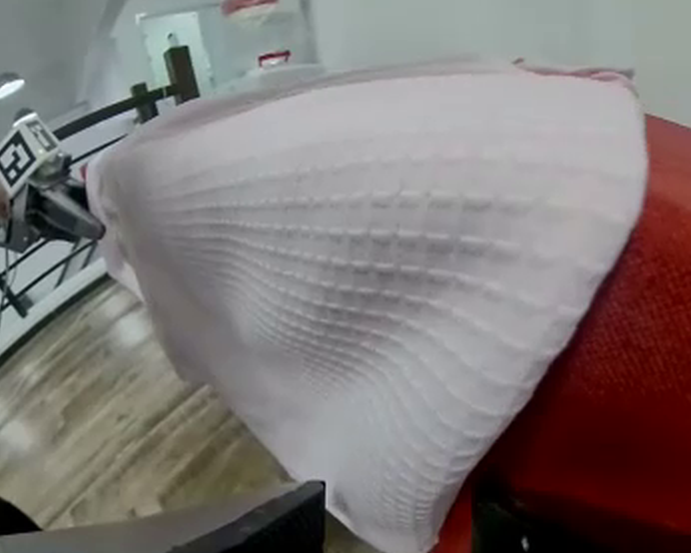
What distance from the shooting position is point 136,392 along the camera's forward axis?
1.018m

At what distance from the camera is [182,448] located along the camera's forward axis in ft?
2.535

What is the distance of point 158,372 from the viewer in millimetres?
1082

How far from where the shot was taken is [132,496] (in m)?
0.663

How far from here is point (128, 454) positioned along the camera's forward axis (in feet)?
2.581

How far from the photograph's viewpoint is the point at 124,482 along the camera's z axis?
2.311 ft

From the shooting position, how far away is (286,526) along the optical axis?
6.1cm

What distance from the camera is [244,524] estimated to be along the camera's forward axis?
2.20 inches

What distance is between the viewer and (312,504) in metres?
0.073
